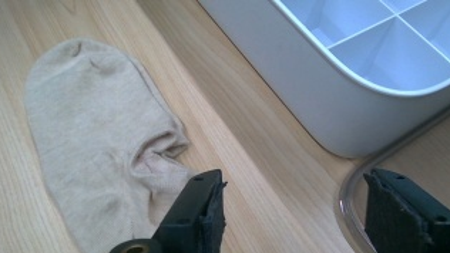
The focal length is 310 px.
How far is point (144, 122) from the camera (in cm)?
21.6
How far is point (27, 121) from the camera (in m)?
0.212
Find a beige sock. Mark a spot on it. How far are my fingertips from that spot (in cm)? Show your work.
Where the fingertips would meet: at (293, 188), depth: about 11.2 cm
Beige sock: at (106, 128), depth: about 21.3 cm
Forward = object depth - fingertip depth = 21.3 - 11.2 = 10.1 cm
Right of the fingertips: about -12.1 cm
Down from the fingertips: about -3.5 cm
Straight-line distance = sqrt(forward^2 + right^2 + down^2) = sqrt(10.1^2 + (-12.1)^2 + (-3.5)^2) = 16.1 cm
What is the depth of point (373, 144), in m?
0.190
